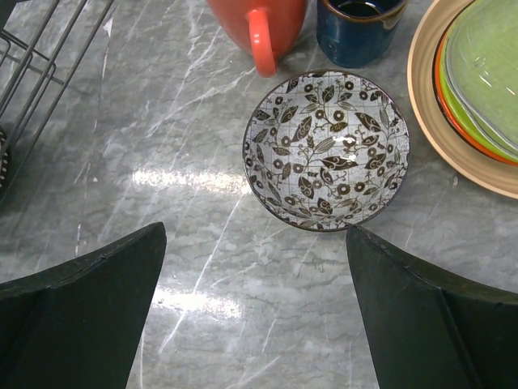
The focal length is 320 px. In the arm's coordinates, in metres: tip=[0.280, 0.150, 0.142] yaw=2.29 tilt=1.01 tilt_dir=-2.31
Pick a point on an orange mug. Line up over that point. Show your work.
Orange mug: pixel (265, 27)
Going straight down, the gripper lands at: (285, 232)
Gap right in the picture ≈ -0.003 m
Gap up in the picture ≈ 0.133 m
Picture right, in the arm's axes = (cos(yaw), sin(yaw)) = (cos(2.29), sin(2.29)) = (-0.659, 0.752)
Picture up, in the arm's axes = (-sin(yaw), cos(yaw)) = (-0.752, -0.659)
Move = gap right * picture right + gap up * picture up = -0.003 * (-0.659, 0.752) + 0.133 * (-0.752, -0.659) = (-0.098, -0.090) m
New position = tip + move = (0.280, 0.150) + (-0.098, -0.090) = (0.182, 0.060) m
Length of the move = sqrt((-0.098)^2 + (-0.090)^2) = 0.133 m
Already lined up (within 0.02 m)? 0.133 >= 0.02, so no
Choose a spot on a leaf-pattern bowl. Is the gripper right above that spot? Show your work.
Leaf-pattern bowl: pixel (326, 143)
Going straight down, the gripper lands at: (285, 232)
Gap right in the picture ≈ 0.036 m
Gap up in the picture ≈ 0.075 m
Picture right, in the arm's axes = (cos(yaw), sin(yaw)) = (cos(2.29), sin(2.29)) = (-0.659, 0.752)
Picture up, in the arm's axes = (-sin(yaw), cos(yaw)) = (-0.752, -0.659)
Move = gap right * picture right + gap up * picture up = 0.036 * (-0.659, 0.752) + 0.075 * (-0.752, -0.659) = (-0.080, -0.022) m
New position = tip + move = (0.280, 0.150) + (-0.080, -0.022) = (0.200, 0.128) m
Length of the move = sqrt((-0.080)^2 + (-0.022)^2) = 0.083 m
Lined up (within 0.02 m)? 0.083 >= 0.02, so no
